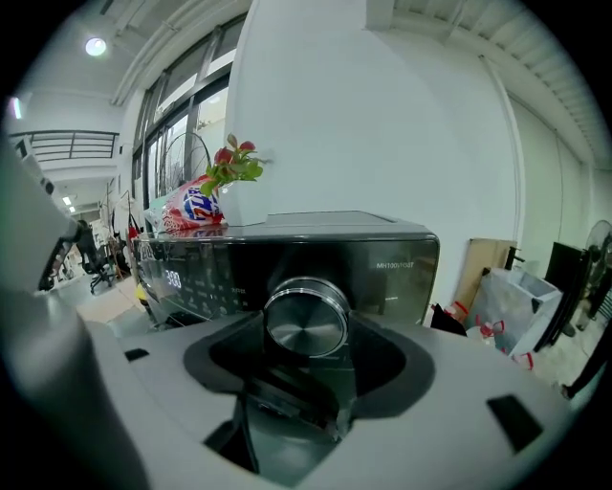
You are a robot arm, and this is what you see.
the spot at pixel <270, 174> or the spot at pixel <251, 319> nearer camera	the spot at pixel <251, 319>
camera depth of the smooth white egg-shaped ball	no smooth white egg-shaped ball in view
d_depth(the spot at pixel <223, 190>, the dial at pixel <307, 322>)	11 centimeters
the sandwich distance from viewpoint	not in frame
